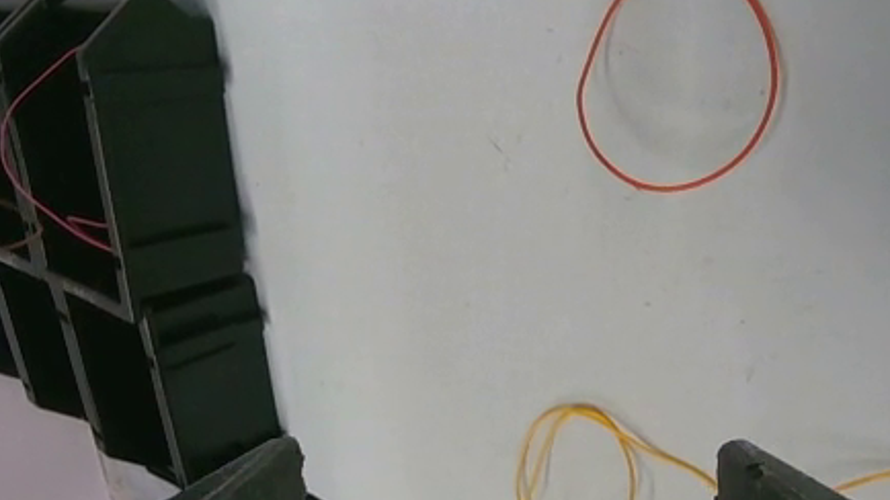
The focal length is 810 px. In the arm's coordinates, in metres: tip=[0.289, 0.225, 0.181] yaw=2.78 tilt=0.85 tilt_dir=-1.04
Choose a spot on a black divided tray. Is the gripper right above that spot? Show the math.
Black divided tray: at (128, 318)
Where the gripper would land: (842, 262)
Offset right in the picture ≈ -0.345 m
Offset up in the picture ≈ -0.074 m
Picture right, in the arm's axes = (cos(yaw), sin(yaw)) = (cos(2.78), sin(2.78)) = (-0.935, 0.354)
Picture up, in the arm's axes = (-sin(yaw), cos(yaw)) = (-0.354, -0.935)
Move = offset right × picture right + offset up × picture up = -0.345 × (-0.935, 0.354) + (-0.074) × (-0.354, -0.935) = (0.349, -0.053) m
Goal = tip + move = (0.289, 0.225) + (0.349, -0.053) = (0.638, 0.172) m
Distance to move = √(0.349² + (-0.053)²) = 0.353 m
Lined up (within 0.02 m)? 0.353 ≥ 0.02, so no
